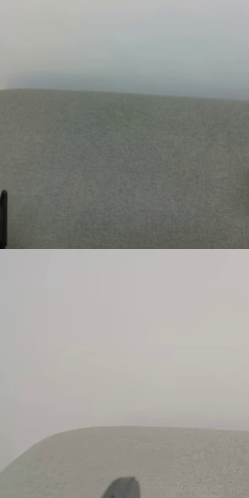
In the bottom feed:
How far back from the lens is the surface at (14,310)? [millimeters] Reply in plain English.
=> From the viewpoint of this photo, the surface at (14,310) is 757 mm away.
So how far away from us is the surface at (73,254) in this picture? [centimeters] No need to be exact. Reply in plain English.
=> From the lens, the surface at (73,254) is about 69 cm away.
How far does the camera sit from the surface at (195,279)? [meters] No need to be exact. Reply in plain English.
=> The camera is separated from the surface at (195,279) by 0.65 m.
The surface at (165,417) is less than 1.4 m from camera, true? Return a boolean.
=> True
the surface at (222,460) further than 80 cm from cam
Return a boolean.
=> False
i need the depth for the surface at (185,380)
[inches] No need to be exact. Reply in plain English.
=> The surface at (185,380) has a depth from the camera of 28 in.
